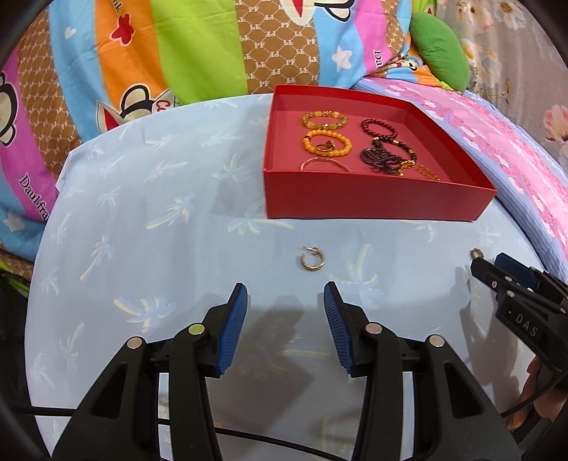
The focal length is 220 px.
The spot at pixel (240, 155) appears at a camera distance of 0.24m.
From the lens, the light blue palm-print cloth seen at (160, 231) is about 0.18m away.
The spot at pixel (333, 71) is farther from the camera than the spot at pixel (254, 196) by 0.15m.
